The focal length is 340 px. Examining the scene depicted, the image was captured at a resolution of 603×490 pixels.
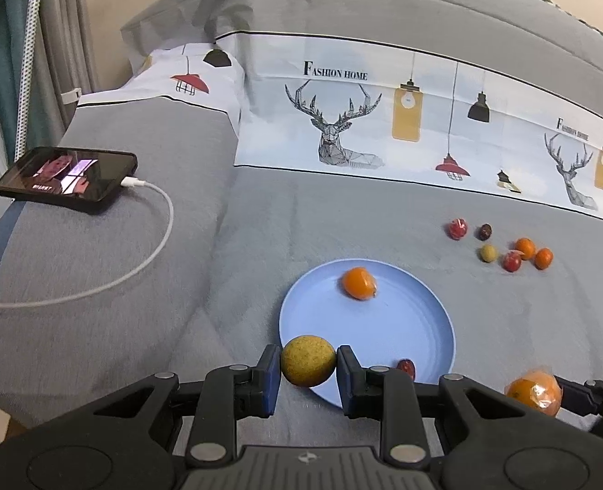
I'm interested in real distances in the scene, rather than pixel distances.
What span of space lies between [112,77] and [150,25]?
31.6 centimetres

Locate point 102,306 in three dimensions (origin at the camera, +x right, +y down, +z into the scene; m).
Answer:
(-0.146, 0.043, 0.215)

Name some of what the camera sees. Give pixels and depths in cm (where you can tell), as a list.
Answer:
- small dark red fruit [406, 368]
- small orange fruit [358, 283]: 39.3 cm
- blue plate [412, 327]: 38.1 cm
- bed [366, 203]: 54.7 cm
- white cable [148, 260]
- phone [67, 179]: 26.2 cm

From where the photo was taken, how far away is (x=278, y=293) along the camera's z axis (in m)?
0.41

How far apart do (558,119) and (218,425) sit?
0.92 m

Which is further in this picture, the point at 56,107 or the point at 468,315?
the point at 56,107

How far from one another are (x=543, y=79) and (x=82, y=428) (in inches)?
35.71

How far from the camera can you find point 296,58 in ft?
1.95

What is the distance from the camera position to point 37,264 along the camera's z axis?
0.21 meters

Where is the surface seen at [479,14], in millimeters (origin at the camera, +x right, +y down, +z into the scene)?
(364, -493, 518)

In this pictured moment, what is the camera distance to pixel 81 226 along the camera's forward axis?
0.811 ft

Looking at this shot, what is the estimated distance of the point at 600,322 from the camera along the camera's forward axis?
1.288 feet

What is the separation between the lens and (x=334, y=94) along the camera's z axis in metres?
0.64

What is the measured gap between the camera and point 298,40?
57.4 centimetres

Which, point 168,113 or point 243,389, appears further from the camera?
point 168,113

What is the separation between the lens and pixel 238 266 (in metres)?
0.43

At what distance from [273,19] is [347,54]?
0.524 ft
